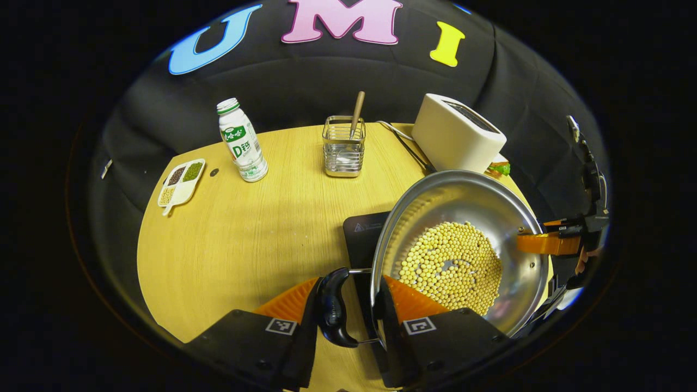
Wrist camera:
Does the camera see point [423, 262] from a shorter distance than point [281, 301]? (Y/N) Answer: N
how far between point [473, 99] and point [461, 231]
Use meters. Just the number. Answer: 0.790
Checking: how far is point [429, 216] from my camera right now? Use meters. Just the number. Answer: 0.208
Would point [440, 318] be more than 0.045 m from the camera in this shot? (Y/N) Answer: Y
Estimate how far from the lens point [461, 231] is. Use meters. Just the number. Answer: 0.213
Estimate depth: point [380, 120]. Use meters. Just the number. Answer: 0.584
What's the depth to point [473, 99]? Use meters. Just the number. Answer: 0.529
